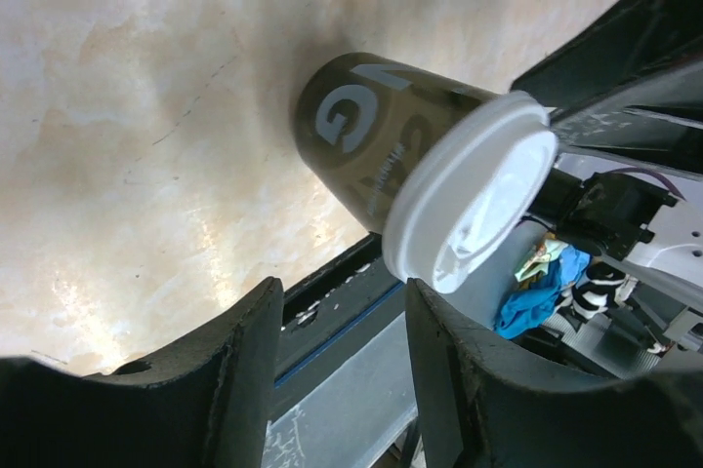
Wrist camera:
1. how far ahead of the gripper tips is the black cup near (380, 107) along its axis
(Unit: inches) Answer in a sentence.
The gripper's remaining advance to be level with the black cup near (380, 107) is 2.6 in.
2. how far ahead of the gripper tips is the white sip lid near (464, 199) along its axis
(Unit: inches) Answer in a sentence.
The gripper's remaining advance to be level with the white sip lid near (464, 199) is 0.6 in.
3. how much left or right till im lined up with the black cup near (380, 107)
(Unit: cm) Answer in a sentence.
To line the gripper up with the black cup near (380, 107), it needs to move 1.5 cm to the right.
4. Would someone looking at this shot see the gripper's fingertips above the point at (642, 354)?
Yes.
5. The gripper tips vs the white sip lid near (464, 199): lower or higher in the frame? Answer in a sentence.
The gripper tips are lower in the frame.
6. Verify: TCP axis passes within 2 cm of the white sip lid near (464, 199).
no
